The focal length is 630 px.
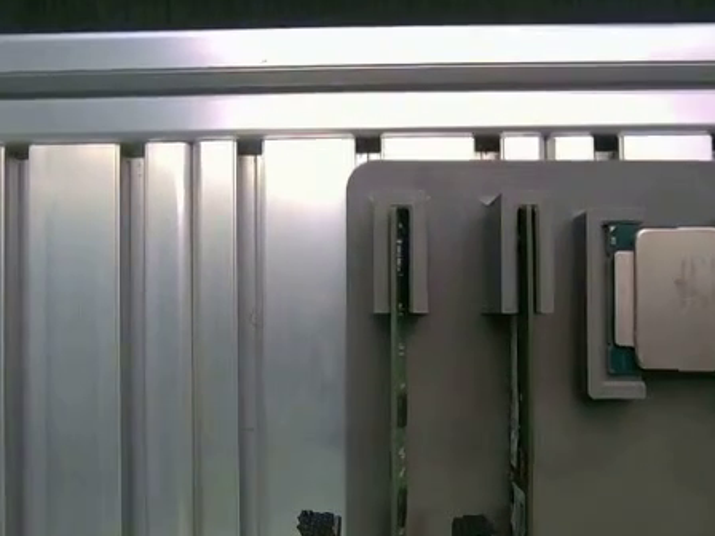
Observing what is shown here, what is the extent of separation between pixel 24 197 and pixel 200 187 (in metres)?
0.060

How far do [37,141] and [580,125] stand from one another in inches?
7.22

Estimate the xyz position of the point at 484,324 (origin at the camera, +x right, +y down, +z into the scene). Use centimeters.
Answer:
(4.0, 1.8, 19.9)

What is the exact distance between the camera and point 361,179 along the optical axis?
0.207m

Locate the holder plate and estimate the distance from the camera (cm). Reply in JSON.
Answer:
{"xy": [655, 514], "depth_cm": 19.3}

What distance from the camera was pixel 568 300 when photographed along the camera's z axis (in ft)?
0.649

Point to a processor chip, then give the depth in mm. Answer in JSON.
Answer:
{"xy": [695, 297], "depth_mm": 185}

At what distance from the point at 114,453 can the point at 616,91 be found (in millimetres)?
208

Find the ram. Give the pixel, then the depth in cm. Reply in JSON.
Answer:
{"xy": [399, 390], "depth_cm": 18.5}

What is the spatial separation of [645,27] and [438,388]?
141mm

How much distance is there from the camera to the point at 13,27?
42.99 inches

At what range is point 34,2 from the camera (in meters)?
1.097

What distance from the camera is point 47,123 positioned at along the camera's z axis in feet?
0.705

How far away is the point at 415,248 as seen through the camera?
0.181m

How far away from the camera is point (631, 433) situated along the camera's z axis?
195 millimetres

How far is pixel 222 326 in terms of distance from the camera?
209 millimetres

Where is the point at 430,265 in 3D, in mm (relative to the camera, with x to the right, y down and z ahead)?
(23, -1, 201)

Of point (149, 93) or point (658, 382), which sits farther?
point (149, 93)
